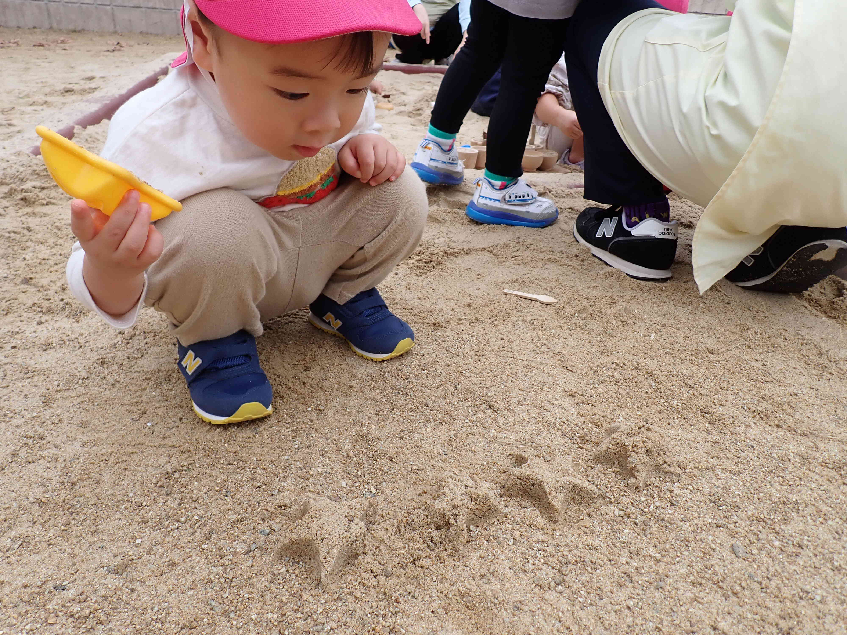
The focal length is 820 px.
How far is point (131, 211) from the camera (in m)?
0.648
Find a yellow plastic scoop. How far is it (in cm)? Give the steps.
Pixel: (97, 178)
Endpoints: (41, 147), (180, 210)
Size in pixels = sqrt((180 - 41)^2 + (210 - 147)^2) = 153 px
Physical size: about 11.7 cm
Depth = focal length * physical size / size in pixels = 820 * 11.7 / 153 = 62.7 cm
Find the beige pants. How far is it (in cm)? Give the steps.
Pixel: (277, 253)
Endpoints: (147, 291), (424, 215)
Size in pixels = sqrt((424 - 147)^2 + (291 - 215)^2) = 287 px
Physical size: about 30.7 cm
Depth = focal length * physical size / size in pixels = 820 * 30.7 / 287 = 87.7 cm
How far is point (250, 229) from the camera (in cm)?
80.3
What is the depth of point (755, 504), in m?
0.772
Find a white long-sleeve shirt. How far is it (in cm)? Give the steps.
Pixel: (205, 158)
Endpoints: (75, 244), (375, 122)
Size in pixels = sqrt((375 - 75)^2 + (244 - 122)^2) = 324 px
Physical size: about 31.1 cm
Depth = focal length * physical size / size in pixels = 820 * 31.1 / 324 = 78.7 cm
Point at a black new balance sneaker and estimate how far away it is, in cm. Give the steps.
Pixel: (629, 243)
Endpoints: (574, 222), (673, 260)
Size in pixels = sqrt((673 - 574)^2 + (260 - 222)^2) = 106 px
Physical size: about 15.2 cm
Depth = focal length * physical size / size in pixels = 820 * 15.2 / 106 = 117.6 cm
